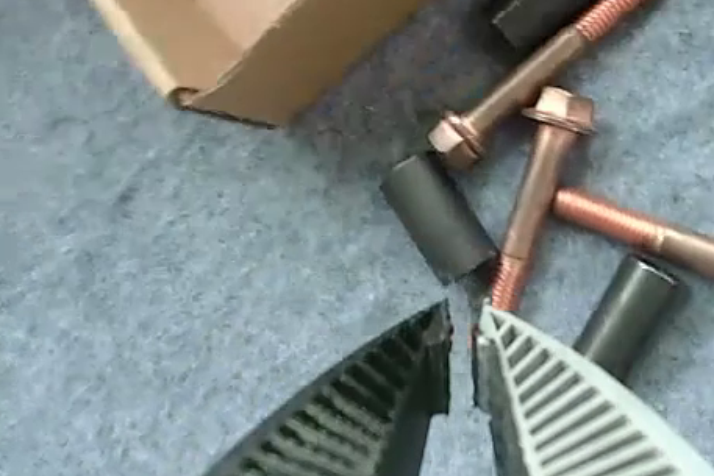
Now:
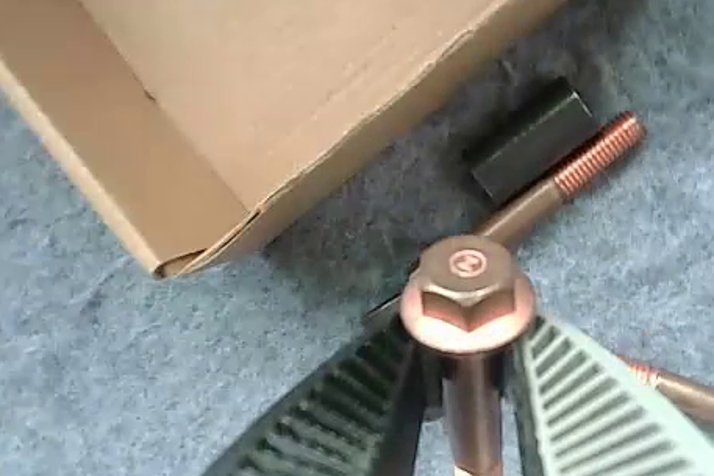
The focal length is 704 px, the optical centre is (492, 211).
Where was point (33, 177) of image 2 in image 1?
[74, 75]
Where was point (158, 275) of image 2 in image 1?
[173, 98]
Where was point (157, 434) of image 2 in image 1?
[183, 326]
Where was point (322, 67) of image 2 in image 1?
out of view
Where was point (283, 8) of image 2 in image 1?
out of view
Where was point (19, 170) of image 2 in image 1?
[61, 70]
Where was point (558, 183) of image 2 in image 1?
[580, 30]
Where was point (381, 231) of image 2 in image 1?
[403, 101]
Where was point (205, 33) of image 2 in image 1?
out of view
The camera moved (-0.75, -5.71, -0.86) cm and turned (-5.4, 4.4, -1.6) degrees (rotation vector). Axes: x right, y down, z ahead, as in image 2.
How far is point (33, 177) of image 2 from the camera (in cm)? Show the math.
Same point in image 1: (74, 75)
Lens distortion: small
Without the rotation = (74, 75) rotated by (5.4, -4.4, 1.6) degrees = (-9, -18)
Shift in y = -18 - 177 = -195 px
Pixels from centre = -18 - 211 = -229 px
Depth = (focal length · move down - pixels from centre · move ahead) / shift = (704 · (-5.71) - (-229) · (-0.86)) / (-195) = (-4019.84 - 196.94) / (-195) = -4216.78 / (-195) = 21.6 cm
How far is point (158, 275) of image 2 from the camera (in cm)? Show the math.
Same point in image 1: (173, 98)
Lens distortion: small
Without the rotation = (173, 98) rotated by (5.4, -4.4, 1.6) degrees = (102, 12)
Shift in y = 12 - 275 = -263 px
Pixels from centre = 12 - 211 = -199 px
Depth = (focal length · move down - pixels from centre · move ahead) / shift = (704 · (-5.71) - (-199) · (-0.86)) / (-263) = (-4019.84 - 171.14) / (-263) = -4190.98 / (-263) = 15.9 cm
